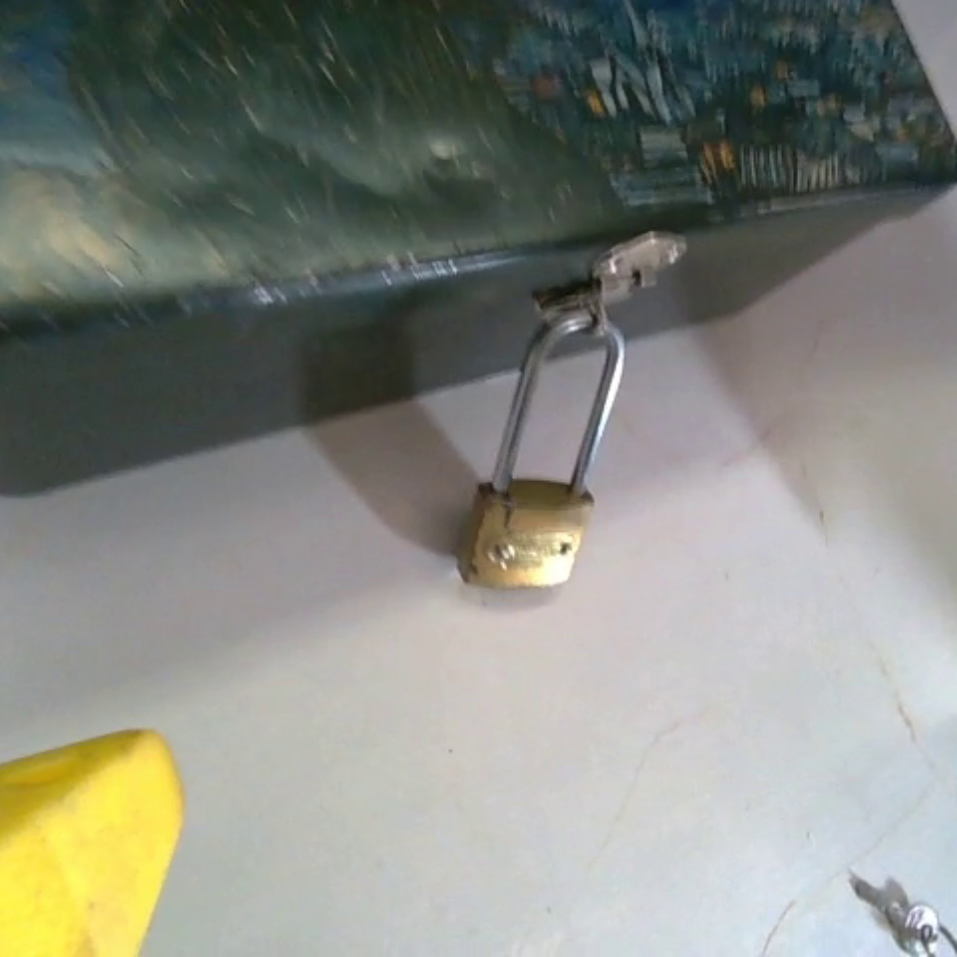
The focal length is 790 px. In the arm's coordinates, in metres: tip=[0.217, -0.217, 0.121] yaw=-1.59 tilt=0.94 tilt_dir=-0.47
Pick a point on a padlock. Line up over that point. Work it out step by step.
Padlock: at (527, 523)
Going straight down, the gripper lands at: (343, 761)
Gap right in the image ≈ 0.034 m
Gap up in the image ≈ 0.055 m
Image right, in the arm's axes = (cos(yaw), sin(yaw)) = (cos(-1.59), sin(-1.59)) = (-0.019, -1.000)
Image up, in the arm's axes = (-sin(yaw), cos(yaw)) = (1.000, -0.019)
Move = gap right * image right + gap up * image up = 0.034 * (-0.019, -1.000) + 0.055 * (1.000, -0.019) = (0.054, -0.035) m
New position = tip + move = (0.217, -0.217) + (0.054, -0.035) = (0.271, -0.252) m
Length of the move = sqrt(0.054^2 + (-0.035)^2) = 0.064 m
Lined up before moving (within 0.02 m)? 0.064 >= 0.02, so no
